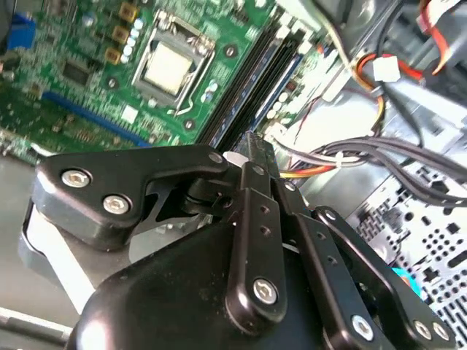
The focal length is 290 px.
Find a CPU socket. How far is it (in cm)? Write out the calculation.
Pixel: (174, 62)
Endpoints: (154, 98), (190, 26)
Apparent size = √((190 - 154)² + (98 - 26)²) = 80 px
True size ≈ 6.7 cm
Distance from the camera = focal length × true size / apparent size = 290 × 6.7 / 80 = 24.3 cm
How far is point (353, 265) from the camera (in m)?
0.11
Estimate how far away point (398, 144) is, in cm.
21.2
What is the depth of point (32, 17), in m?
0.22
